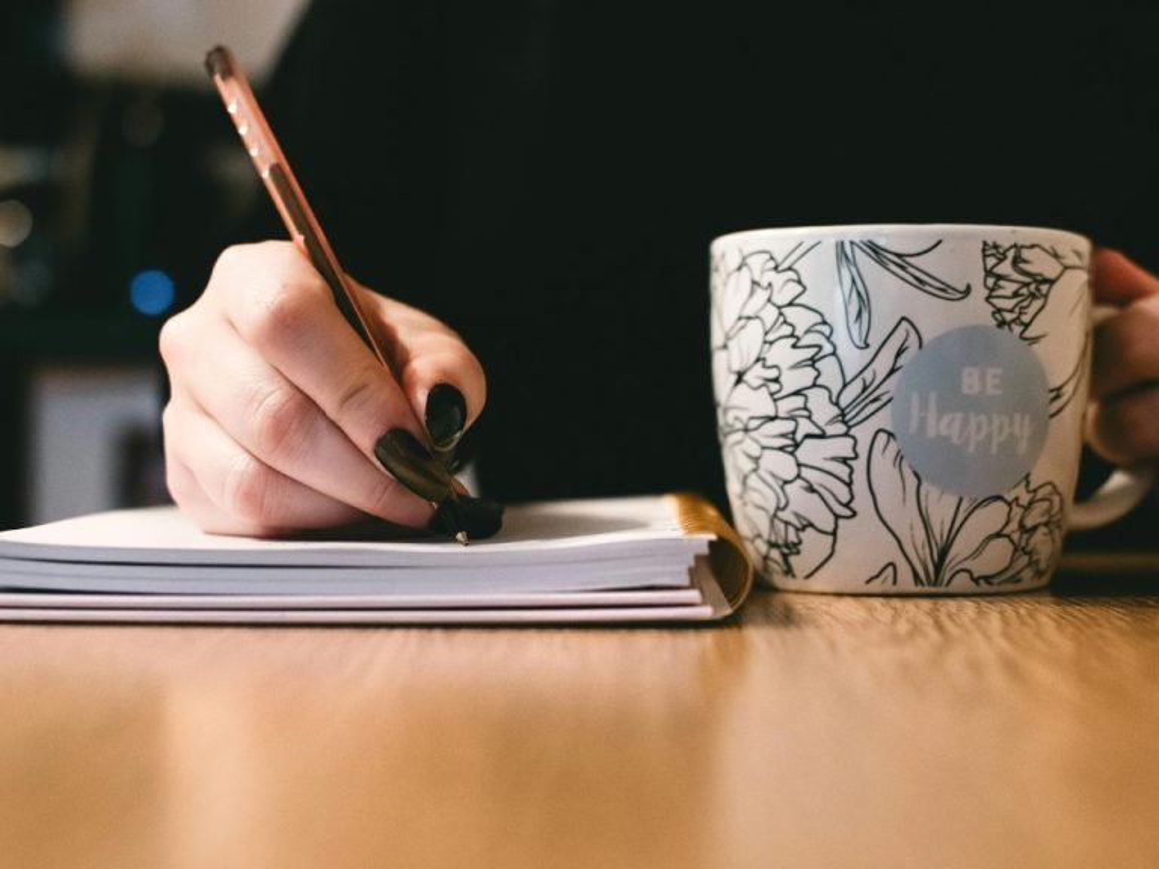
Q: Measure the mug rim for me, longest side. Report lengths in millimeters.
A: About 88 mm.
Q: How long is the pen near x=337, y=281 in reality (millimeters)?
A: About 133 mm.
Q: To grasp the mug near x=907, y=403, what opening width is needed (millimeters)?
A: About 96 mm.
Q: How far does the pen near x=337, y=281 sit from the mug rim near x=900, y=227 (millimeters)?
A: About 136 mm.
Q: camera to the mug rim distance pls
Report lengths in millimeters.
A: About 416 mm.
